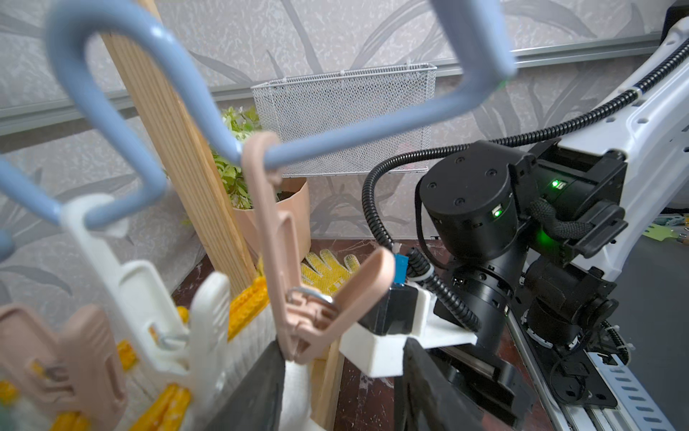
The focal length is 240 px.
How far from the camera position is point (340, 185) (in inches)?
26.57

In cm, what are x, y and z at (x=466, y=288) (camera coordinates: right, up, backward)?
(9.8, -5.5, -19.1)

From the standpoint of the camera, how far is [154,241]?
56.8cm

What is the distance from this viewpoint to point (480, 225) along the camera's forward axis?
16.2 centimetres

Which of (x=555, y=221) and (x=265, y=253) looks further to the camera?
(x=555, y=221)

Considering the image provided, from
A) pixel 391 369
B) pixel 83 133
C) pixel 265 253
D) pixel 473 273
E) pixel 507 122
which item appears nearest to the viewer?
pixel 265 253

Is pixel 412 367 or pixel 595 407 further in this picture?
pixel 595 407

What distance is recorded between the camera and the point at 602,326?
0.396 meters

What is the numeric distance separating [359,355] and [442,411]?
3.00 inches

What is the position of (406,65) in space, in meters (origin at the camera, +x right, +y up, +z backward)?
(0.127, 0.278, -0.482)

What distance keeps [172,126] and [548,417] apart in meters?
0.549

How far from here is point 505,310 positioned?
18.7cm

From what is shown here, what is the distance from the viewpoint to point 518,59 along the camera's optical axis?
0.467m

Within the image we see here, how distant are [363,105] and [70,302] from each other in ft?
2.126

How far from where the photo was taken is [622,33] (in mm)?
441

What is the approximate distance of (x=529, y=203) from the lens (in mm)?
183

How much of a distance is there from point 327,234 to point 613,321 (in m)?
0.594

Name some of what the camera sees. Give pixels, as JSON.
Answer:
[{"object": "pink clip", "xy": [298, 318]}]
